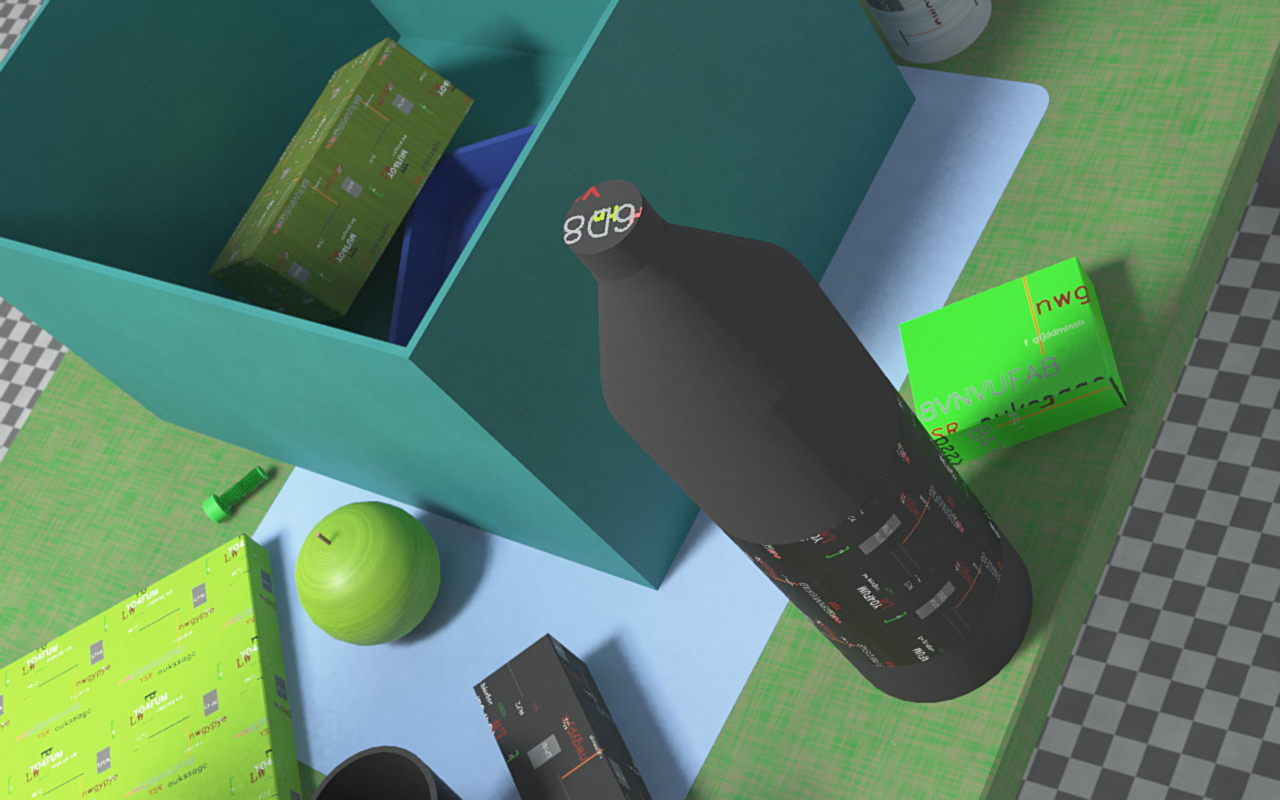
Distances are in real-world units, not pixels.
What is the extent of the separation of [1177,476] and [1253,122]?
1.006 metres

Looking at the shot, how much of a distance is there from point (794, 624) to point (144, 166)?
499 millimetres

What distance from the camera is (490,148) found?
3.736 ft

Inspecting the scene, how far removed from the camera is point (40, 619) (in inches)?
46.32

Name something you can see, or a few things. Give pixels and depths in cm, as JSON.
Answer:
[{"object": "box", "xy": [1012, 363], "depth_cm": 90.3}]

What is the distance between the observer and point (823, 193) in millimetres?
1006

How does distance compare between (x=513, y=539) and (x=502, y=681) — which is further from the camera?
(x=513, y=539)

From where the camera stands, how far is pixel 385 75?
3.693 ft

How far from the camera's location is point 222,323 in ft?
2.990

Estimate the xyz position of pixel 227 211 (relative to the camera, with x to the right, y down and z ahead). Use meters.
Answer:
(-0.253, -0.116, 1.218)

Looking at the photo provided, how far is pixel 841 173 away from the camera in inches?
39.93

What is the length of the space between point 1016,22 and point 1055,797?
37.44 inches

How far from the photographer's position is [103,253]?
1.156 m

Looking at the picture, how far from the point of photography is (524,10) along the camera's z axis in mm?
1175

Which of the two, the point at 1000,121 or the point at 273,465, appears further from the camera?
the point at 273,465

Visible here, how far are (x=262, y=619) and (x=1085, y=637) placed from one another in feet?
3.333

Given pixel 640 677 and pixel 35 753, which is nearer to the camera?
pixel 640 677

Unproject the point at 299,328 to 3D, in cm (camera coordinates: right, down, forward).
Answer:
(-14.6, -3.1, 85.0)
